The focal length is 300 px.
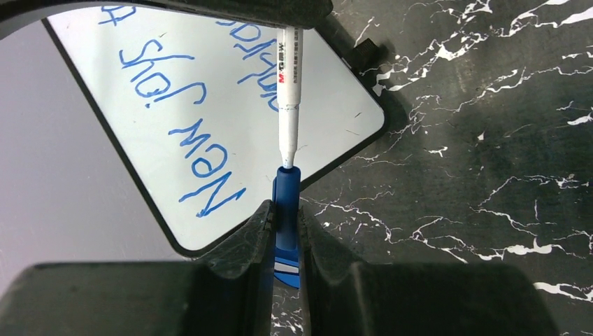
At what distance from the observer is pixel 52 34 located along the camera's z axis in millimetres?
268

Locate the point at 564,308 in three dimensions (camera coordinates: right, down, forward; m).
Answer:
(0.214, 0.107, 0.234)

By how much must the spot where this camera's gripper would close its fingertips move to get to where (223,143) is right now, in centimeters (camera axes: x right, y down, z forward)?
(-5.3, -4.0, 9.8)

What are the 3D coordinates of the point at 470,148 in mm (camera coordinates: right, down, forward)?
(148, -18, 248)

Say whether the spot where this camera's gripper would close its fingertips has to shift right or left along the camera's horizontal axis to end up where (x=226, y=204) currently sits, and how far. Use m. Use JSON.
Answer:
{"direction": "left", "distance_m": 0.047}

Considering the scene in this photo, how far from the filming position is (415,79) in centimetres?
26.2

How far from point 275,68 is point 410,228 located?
0.20 metres

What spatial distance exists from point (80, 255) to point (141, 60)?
473 millimetres

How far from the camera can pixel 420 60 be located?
0.26 m

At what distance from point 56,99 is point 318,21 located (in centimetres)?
65.9

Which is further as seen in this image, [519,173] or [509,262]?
[509,262]

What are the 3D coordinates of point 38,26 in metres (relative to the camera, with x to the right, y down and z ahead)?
(-0.484, -0.277, 0.573)

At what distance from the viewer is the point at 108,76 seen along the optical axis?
259 millimetres

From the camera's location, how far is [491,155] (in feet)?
0.79

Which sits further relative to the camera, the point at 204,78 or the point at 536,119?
the point at 204,78

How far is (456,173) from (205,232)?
0.21 meters

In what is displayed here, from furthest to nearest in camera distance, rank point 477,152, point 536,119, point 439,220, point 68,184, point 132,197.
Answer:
1. point 132,197
2. point 68,184
3. point 439,220
4. point 477,152
5. point 536,119

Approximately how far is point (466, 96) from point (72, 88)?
0.69 m

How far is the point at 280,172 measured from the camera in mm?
133

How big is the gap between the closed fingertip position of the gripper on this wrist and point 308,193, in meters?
0.23

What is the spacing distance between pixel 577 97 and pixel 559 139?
29 mm

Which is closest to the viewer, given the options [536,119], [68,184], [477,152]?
[536,119]

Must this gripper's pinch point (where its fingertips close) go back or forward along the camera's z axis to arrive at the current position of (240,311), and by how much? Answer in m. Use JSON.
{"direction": "back", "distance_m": 0.098}

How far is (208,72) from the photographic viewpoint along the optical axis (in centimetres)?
26.5

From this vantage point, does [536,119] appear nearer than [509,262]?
Yes

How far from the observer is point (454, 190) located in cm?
26.5

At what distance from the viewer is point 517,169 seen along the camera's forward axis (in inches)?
9.05
